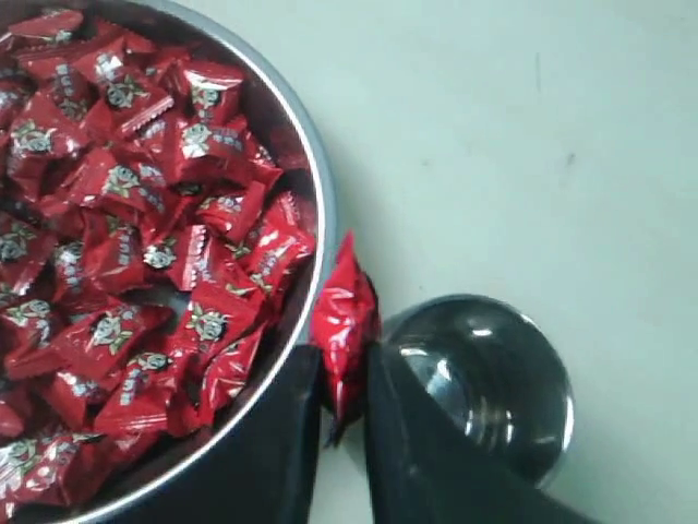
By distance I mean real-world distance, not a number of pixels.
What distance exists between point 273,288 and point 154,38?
134mm

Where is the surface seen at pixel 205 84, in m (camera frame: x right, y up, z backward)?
(-0.066, 0.072, -0.252)

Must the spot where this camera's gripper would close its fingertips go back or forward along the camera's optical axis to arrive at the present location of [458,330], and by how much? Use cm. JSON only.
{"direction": "forward", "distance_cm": 7.8}

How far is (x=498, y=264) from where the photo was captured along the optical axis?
270mm

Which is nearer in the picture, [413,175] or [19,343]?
[19,343]

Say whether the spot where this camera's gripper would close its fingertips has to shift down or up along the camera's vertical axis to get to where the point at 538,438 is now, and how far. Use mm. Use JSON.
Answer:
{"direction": "down", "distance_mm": 33}

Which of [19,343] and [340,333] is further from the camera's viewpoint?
[19,343]

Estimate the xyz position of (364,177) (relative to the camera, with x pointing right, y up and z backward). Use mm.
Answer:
(9, 32, -277)

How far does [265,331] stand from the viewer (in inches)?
8.67

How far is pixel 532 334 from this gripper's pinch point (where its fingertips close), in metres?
0.087

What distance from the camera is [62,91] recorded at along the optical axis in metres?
0.246

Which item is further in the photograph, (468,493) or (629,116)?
(629,116)

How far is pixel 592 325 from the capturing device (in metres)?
0.265

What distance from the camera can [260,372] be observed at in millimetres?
209

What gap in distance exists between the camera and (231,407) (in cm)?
20.3

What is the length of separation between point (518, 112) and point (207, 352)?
209mm

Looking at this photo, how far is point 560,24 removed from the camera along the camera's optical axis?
1.078 ft

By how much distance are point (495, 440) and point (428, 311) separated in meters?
0.058

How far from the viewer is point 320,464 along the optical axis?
226 mm

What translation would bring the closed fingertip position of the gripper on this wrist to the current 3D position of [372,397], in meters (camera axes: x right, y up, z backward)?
(0.005, 0.002, 0.018)

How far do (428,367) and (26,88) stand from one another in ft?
0.723

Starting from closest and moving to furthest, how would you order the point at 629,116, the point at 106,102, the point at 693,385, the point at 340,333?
the point at 340,333 → the point at 106,102 → the point at 693,385 → the point at 629,116

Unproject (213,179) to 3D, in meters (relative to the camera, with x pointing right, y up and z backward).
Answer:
(-0.059, 0.026, -0.238)

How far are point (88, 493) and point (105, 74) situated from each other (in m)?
0.169

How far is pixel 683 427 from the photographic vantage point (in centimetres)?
25.4

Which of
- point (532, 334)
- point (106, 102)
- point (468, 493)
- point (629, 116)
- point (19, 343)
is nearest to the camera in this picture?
point (468, 493)

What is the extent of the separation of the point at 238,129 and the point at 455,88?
0.422 ft
